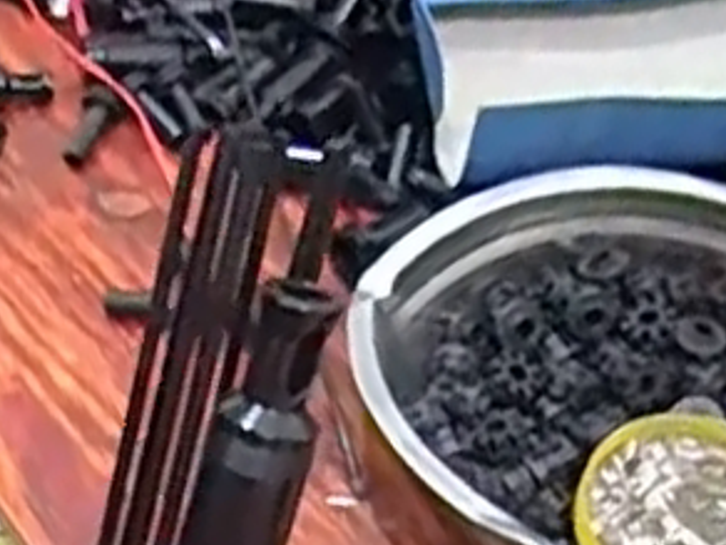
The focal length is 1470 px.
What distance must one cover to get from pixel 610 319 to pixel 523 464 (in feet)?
0.237

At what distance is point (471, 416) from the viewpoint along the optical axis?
0.531m

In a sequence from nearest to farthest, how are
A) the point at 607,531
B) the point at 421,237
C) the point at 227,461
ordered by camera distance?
the point at 227,461 < the point at 607,531 < the point at 421,237

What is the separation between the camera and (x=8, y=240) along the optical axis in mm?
596

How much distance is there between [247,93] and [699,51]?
0.197 meters

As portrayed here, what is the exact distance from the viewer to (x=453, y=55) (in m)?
0.621

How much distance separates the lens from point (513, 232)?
1.874 feet

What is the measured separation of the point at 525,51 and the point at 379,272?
5.98 inches

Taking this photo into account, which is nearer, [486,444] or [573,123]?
[486,444]

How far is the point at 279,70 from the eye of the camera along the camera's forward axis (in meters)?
0.671

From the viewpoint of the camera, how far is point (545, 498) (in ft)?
1.686

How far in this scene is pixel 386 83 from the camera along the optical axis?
65.8cm

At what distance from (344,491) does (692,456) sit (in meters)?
0.120

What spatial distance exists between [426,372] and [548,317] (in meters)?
0.053

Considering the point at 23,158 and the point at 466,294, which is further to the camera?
the point at 23,158

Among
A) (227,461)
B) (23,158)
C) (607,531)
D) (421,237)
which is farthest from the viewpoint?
(23,158)

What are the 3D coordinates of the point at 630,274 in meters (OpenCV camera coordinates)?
(0.100, 0.001, 0.572)

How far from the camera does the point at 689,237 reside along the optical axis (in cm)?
58.1

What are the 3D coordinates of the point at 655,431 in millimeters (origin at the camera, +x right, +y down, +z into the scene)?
(100, 55, 524)

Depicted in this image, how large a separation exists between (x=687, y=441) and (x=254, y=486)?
31.6 centimetres

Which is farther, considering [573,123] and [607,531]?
[573,123]

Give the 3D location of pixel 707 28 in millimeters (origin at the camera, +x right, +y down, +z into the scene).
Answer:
(148, -106, 663)

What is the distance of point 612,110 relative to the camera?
580 mm
